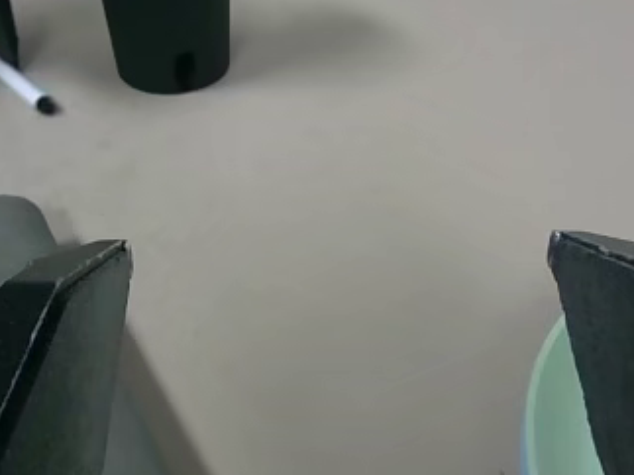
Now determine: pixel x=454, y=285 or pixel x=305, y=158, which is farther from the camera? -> That's pixel x=305, y=158.
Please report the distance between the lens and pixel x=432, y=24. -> I'd estimate 42.8 centimetres.
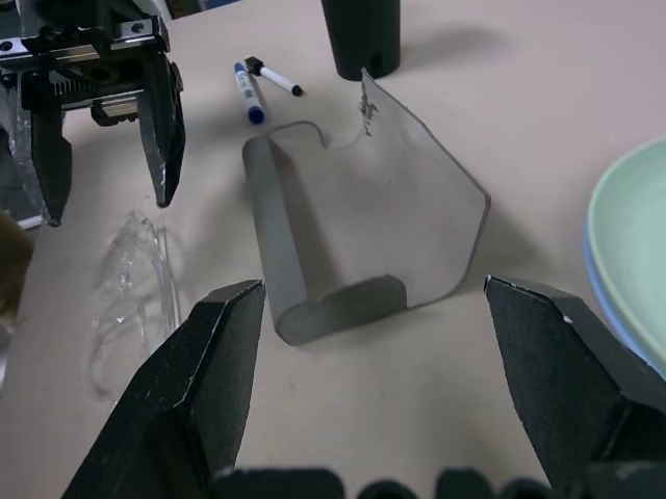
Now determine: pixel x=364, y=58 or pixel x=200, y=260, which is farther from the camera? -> That's pixel x=364, y=58.
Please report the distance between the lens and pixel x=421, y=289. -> I'd estimate 18.7 centimetres.
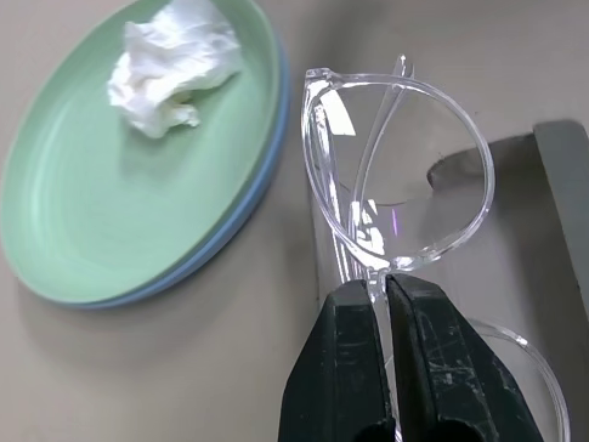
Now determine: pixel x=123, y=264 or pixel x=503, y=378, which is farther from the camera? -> That's pixel x=123, y=264.
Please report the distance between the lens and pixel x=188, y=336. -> I'd estimate 23.7 centimetres.
